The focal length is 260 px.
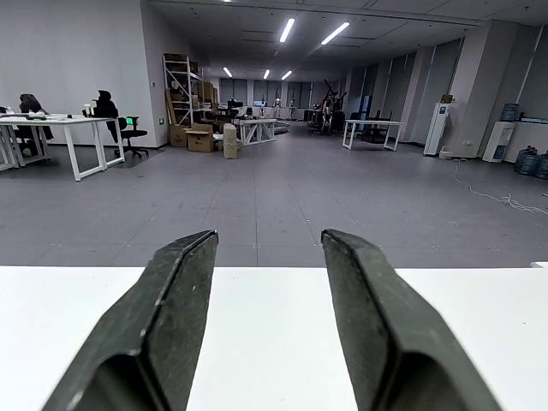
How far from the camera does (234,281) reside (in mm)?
427

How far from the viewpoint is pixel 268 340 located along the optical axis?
326 millimetres

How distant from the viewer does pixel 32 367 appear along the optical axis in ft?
0.899

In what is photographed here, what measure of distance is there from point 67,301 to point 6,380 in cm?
12.2

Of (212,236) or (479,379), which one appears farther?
(212,236)

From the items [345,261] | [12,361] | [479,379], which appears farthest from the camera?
[12,361]

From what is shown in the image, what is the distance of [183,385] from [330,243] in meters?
0.060

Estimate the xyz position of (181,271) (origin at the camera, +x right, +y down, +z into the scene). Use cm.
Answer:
(-2.4, 1.3, 6.9)

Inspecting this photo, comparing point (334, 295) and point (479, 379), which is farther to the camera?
point (334, 295)

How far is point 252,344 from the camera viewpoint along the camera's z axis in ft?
1.048

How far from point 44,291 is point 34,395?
18.1 centimetres

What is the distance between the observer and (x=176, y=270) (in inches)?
2.68

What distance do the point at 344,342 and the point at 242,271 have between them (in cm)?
38.7

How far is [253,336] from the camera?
33.1 centimetres

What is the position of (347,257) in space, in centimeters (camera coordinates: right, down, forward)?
(2.2, 1.0, 7.5)

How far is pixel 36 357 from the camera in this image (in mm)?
287

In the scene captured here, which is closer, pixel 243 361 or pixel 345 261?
pixel 345 261

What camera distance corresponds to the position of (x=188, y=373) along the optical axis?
7.3cm

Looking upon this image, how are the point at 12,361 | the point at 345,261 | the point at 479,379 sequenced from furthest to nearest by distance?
the point at 12,361 > the point at 345,261 > the point at 479,379

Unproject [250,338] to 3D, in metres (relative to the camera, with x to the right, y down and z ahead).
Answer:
(-0.028, 0.148, 0.328)

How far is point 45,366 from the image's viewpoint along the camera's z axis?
27.8 cm

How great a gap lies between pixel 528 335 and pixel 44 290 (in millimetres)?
696

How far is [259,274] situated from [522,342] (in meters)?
0.381
